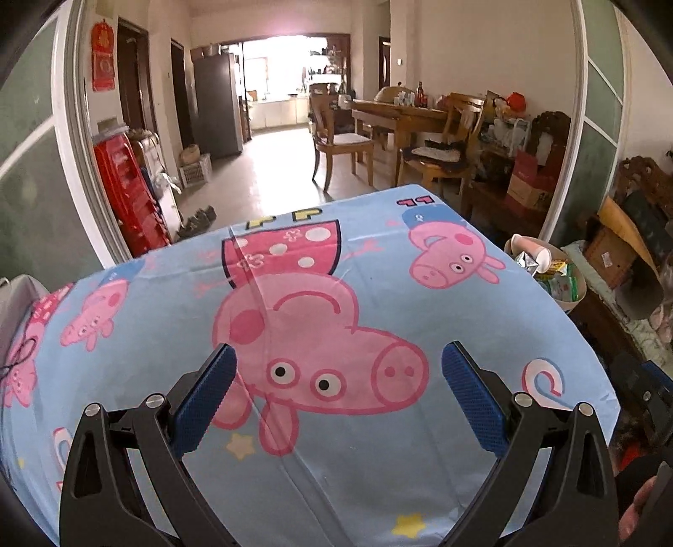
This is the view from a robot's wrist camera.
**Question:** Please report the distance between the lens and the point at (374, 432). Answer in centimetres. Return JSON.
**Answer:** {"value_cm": 20.2}

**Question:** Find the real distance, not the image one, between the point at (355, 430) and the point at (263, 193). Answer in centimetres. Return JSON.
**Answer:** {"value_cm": 241.0}

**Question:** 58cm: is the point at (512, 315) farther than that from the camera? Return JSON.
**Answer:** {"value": false}

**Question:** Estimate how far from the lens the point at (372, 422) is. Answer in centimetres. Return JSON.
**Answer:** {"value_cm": 20.9}

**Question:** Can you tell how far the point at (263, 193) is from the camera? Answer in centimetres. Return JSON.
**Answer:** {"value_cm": 230.9}

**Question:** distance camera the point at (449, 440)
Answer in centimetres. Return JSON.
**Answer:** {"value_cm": 19.0}

